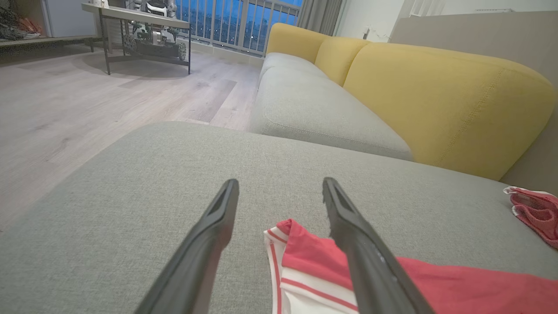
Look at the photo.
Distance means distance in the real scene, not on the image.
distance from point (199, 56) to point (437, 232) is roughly 334.3 cm
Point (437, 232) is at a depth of 29.2 cm.
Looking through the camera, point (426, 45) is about 128.2 cm away.
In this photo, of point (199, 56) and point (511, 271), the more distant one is point (199, 56).
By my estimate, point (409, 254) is 25.1 cm from the camera.
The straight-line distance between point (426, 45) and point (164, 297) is 170.1 cm.
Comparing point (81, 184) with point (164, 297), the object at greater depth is point (81, 184).
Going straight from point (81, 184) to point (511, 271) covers 56.8 cm.
